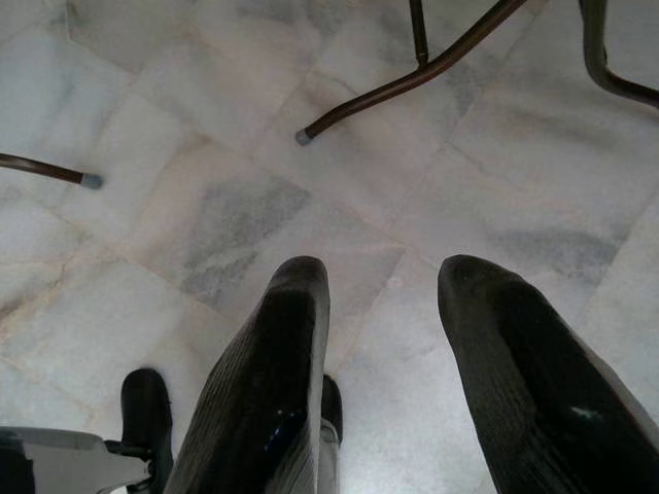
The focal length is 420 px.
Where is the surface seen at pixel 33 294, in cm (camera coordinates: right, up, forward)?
(-50.9, -8.7, 70.7)

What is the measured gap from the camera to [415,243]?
2.220 ft

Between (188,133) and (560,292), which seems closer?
(560,292)

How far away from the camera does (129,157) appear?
0.759 m

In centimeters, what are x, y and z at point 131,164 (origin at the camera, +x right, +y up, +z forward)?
(-36.4, 14.6, 75.5)

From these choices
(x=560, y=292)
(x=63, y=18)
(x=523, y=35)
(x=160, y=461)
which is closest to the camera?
(x=160, y=461)

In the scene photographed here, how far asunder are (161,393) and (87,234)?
12.29 inches

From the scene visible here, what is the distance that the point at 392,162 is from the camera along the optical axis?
0.710 m

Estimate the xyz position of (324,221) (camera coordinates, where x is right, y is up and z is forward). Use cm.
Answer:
(-0.9, 3.7, 69.7)

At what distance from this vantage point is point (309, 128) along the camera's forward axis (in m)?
0.696

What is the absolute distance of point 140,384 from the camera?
0.634 metres

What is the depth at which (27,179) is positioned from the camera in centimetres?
76.3

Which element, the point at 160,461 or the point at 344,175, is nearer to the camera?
the point at 160,461

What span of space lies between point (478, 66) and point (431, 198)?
263 mm

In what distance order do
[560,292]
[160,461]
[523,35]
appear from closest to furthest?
[160,461], [560,292], [523,35]

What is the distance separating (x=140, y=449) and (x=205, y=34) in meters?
0.749

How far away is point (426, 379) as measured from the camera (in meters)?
0.632

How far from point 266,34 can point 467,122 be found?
42.5cm

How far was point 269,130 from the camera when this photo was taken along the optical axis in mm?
748

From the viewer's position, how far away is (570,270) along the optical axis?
2.145 feet

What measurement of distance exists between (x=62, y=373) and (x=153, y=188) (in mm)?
338

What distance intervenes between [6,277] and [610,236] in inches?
39.99
